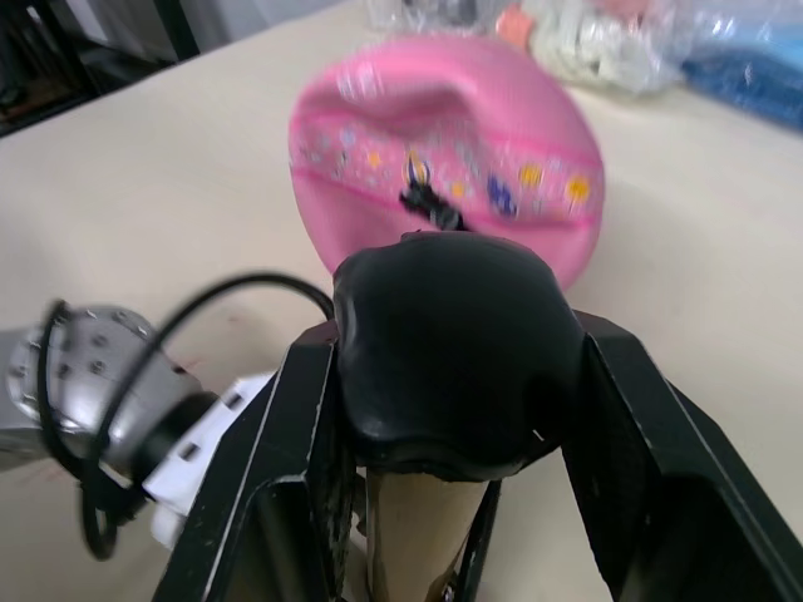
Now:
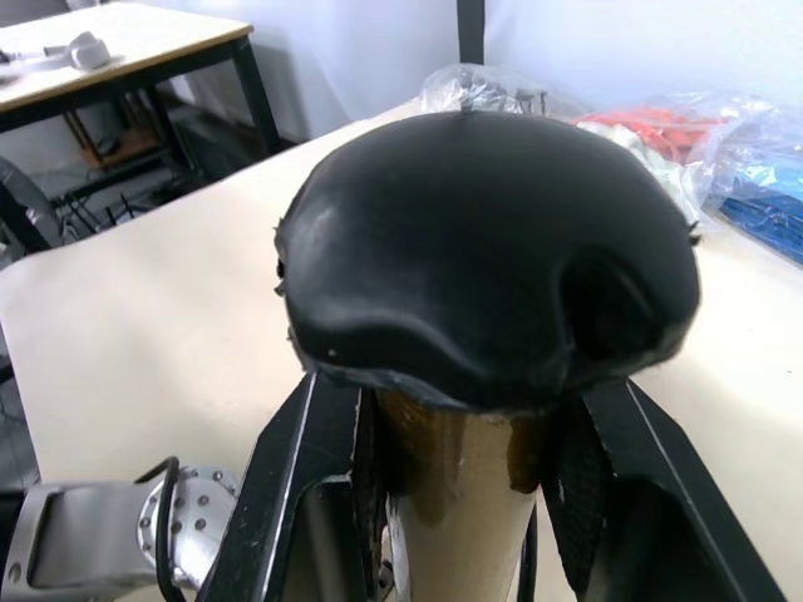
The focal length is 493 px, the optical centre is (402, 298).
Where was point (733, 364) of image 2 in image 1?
[702, 212]
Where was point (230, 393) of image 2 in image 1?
[149, 286]
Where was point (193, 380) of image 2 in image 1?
[105, 278]
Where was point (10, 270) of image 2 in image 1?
out of view
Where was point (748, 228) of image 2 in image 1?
[706, 89]
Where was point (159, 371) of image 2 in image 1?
[64, 273]
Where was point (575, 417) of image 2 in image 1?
on the gripper
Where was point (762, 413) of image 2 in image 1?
[735, 253]
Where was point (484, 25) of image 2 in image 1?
out of view
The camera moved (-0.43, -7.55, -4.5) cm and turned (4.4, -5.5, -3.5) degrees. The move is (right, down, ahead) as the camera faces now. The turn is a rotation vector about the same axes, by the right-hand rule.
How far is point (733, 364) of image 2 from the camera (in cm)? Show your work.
Match in image 1: (702, 212)
Lens distortion: small
With the camera's turn undone = (702, 212) rotated by (-4.4, 5.5, 3.5) degrees = (772, 267)
Disparity in y = 267 - 364 = -97 px
Pixels from centre = 267 - 298 = -31 px
Depth = (focal length × move down - pixels from centre × move ahead) / disparity = (493 × (-7.55) - (-31) × (-4.5)) / (-97) = (-3722.15 - 139.5) / (-97) = -3861.65 / (-97) = 39.8 cm
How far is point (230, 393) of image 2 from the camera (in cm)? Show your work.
Match in image 1: (149, 286)
Lens distortion: small
With the camera's turn undone = (149, 286) rotated by (-4.4, 5.5, 3.5) degrees = (206, 310)
Disparity in y = 310 - 393 = -83 px
Pixels from centre = 310 - 298 = 12 px
Depth = (focal length × move down - pixels from centre × move ahead) / disparity = (493 × (-7.55) - 12 × (-4.5)) / (-83) = (-3722.15 - (-54)) / (-83) = -3668.15 / (-83) = 44.2 cm
